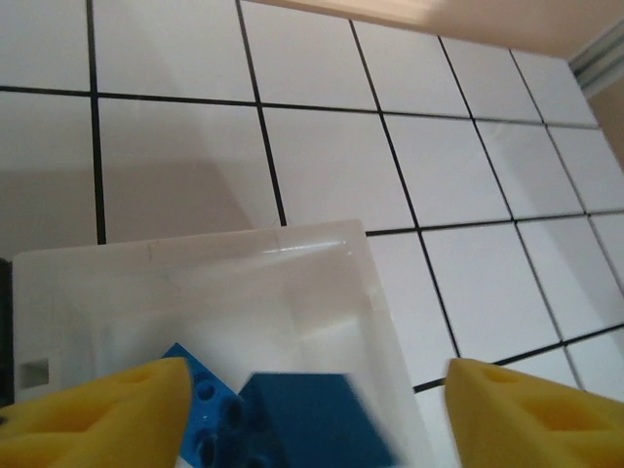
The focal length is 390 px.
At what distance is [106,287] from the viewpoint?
0.12 meters

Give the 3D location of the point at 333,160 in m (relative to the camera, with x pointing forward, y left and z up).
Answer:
(0.270, -0.017, 0.053)

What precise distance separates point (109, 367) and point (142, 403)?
0.403 feet

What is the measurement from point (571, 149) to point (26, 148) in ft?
1.50

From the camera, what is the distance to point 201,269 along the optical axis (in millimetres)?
137

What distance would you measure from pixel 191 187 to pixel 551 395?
7.84 inches

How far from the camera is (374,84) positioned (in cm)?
31.5

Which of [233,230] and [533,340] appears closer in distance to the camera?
[233,230]

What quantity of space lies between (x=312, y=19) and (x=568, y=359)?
1.090 feet

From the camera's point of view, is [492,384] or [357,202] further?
[357,202]

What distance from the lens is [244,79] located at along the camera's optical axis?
10.52 inches

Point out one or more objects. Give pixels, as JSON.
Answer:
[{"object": "blurred blue brick", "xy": [312, 419]}]

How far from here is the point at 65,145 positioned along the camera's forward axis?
0.676ft

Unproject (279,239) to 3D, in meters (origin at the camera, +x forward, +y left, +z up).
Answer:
(0.145, 0.012, -0.001)

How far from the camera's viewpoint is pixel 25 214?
187 mm

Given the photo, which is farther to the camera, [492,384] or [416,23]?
[416,23]

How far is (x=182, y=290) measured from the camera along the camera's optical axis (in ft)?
0.51

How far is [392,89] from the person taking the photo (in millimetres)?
321
